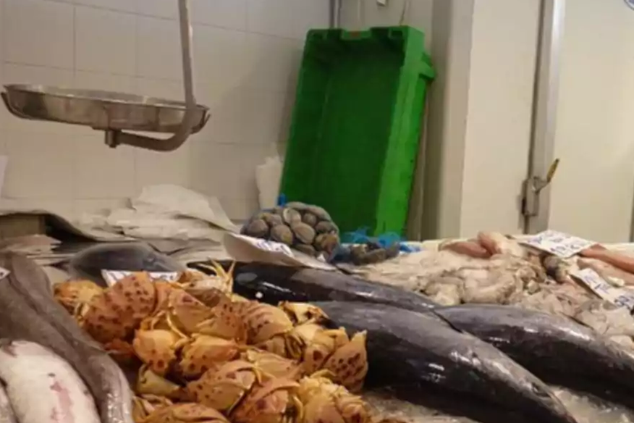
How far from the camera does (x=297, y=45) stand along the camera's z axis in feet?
9.34

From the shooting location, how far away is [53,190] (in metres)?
2.33

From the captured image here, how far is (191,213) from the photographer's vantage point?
7.80 ft

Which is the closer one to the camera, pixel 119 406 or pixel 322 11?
pixel 119 406

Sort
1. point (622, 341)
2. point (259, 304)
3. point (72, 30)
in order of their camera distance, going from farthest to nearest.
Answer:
1. point (72, 30)
2. point (622, 341)
3. point (259, 304)

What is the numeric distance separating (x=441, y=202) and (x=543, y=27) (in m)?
0.76

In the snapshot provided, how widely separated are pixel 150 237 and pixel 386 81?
914 mm

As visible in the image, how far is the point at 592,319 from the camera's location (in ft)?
3.77

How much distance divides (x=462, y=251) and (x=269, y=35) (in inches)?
55.2

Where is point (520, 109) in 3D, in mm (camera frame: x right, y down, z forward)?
(716, -357, 2772)

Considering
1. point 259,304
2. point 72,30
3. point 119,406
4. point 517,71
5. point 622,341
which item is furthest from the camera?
point 517,71

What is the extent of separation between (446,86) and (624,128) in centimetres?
111

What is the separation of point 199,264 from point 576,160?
2.22m

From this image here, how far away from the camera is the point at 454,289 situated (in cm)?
127

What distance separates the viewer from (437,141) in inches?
103

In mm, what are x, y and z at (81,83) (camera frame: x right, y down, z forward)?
(-683, -371, 2348)

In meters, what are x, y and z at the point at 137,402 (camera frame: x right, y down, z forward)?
(-0.15, 0.16, 0.69)

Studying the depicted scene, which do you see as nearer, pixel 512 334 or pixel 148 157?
pixel 512 334

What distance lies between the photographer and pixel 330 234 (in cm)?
155

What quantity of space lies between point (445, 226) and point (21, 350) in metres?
2.01

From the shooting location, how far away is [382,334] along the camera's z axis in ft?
2.77

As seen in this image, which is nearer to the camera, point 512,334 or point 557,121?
point 512,334

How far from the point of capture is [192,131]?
130 centimetres
